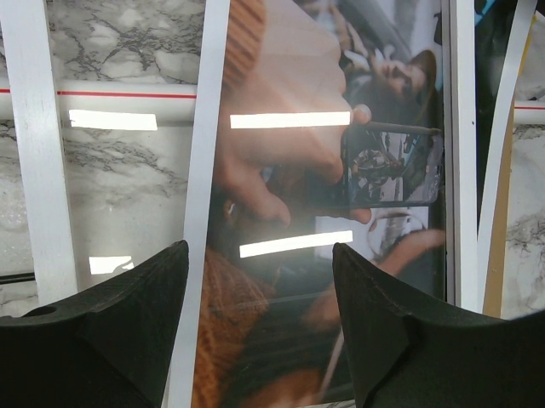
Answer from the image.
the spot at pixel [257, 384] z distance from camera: 10.1 in.
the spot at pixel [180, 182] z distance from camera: 9.9 in.
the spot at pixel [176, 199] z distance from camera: 9.8 in.
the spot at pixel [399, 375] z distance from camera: 2.8 in.
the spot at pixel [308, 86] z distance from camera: 10.1 in.
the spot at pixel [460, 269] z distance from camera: 11.7 in.
